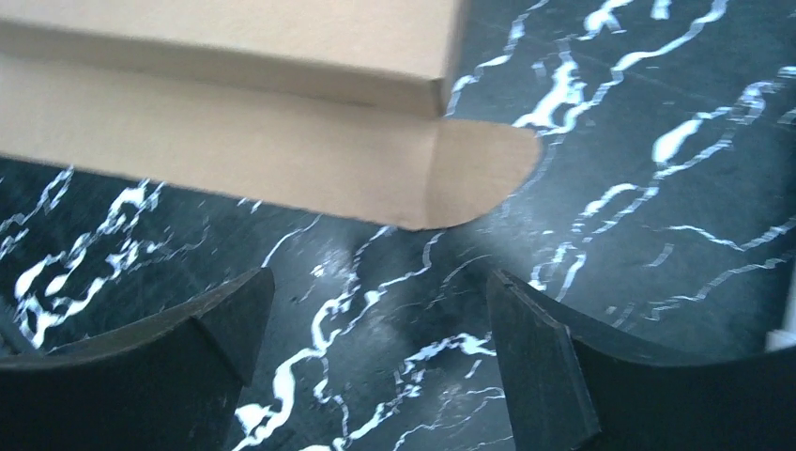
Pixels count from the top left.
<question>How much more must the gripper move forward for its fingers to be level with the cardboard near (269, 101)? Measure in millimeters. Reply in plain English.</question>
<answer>Only counting the approach direction, the cardboard near (269, 101) is forward of the fingertip plane by 112 millimeters.</answer>
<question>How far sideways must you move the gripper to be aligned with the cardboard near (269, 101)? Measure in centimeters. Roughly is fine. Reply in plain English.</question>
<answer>For the fingers to line up with the cardboard near (269, 101), the hand should shift 6 centimeters to the left.</answer>
